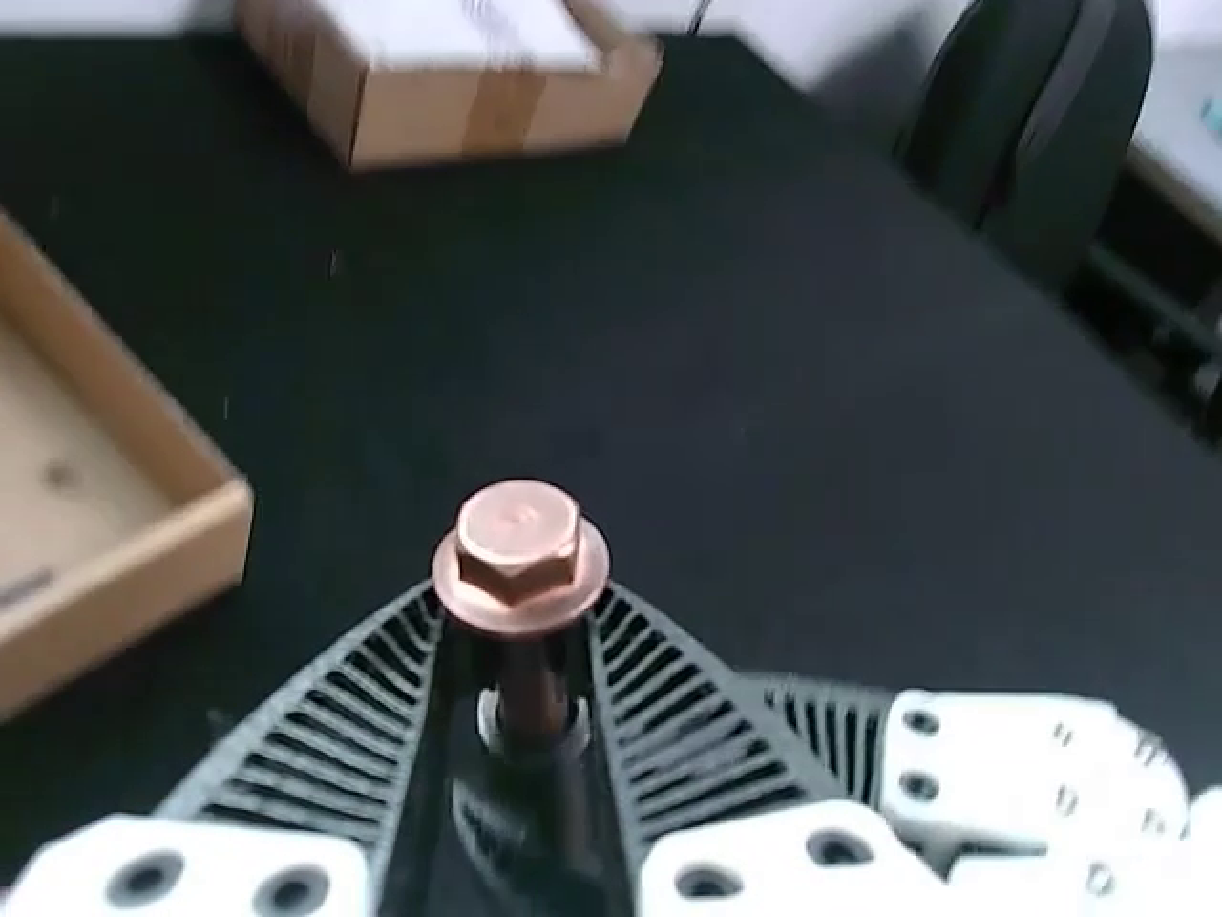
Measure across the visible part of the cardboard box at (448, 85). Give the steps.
Actual span ≈ 20.0 cm
Opposite edges: (283, 85), (652, 85)
Span in pixels = 652 - 283 = 369 px
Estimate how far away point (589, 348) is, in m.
0.38
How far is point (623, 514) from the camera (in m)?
0.33
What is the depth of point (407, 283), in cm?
36.0
